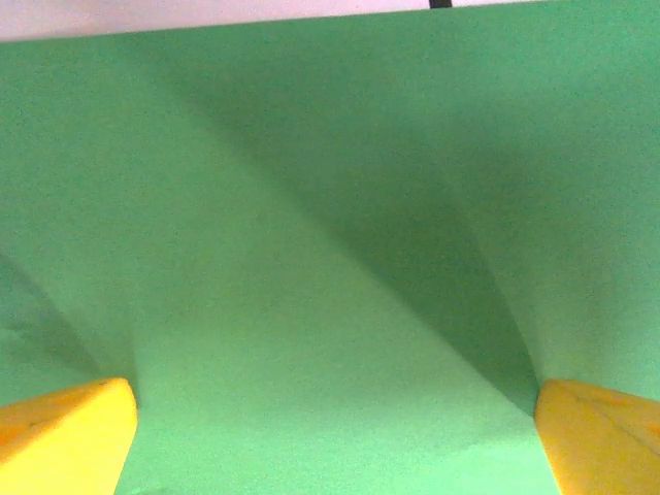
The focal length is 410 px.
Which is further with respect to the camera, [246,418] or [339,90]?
[246,418]

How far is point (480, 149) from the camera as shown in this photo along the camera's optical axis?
81mm

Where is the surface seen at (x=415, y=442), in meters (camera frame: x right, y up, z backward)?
(0.021, -0.047, -0.099)

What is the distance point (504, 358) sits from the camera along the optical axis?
0.09 metres

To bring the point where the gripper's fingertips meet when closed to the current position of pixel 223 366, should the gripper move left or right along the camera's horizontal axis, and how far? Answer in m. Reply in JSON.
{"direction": "left", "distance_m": 0.026}

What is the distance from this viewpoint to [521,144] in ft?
0.27

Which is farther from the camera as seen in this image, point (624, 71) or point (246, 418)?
point (246, 418)

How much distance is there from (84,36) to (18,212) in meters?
0.04

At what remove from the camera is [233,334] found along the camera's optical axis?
9.4 cm

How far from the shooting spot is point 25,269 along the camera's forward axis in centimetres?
9.2

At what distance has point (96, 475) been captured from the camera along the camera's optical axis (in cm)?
8.0

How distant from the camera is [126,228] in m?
0.09

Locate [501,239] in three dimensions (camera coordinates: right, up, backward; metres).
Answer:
(0.037, 0.002, -0.086)

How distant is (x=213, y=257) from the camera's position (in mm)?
89

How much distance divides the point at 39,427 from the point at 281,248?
0.174 ft

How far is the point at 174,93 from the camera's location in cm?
8.1

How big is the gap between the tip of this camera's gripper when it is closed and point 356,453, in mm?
19

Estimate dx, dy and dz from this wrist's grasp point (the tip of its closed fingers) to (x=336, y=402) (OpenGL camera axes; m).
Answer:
(0.001, -0.002, -0.004)

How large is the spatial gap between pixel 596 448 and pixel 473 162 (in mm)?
58

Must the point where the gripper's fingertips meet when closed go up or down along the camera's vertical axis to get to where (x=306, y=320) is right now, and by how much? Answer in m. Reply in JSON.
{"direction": "up", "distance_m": 0.018}

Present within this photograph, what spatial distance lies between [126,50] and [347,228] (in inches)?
2.21

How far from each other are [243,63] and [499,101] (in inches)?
1.98

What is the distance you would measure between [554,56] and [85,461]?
11.7cm

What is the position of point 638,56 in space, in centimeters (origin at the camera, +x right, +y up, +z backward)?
(5.8, 3.6, -7.6)

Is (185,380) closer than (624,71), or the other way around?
(624,71)
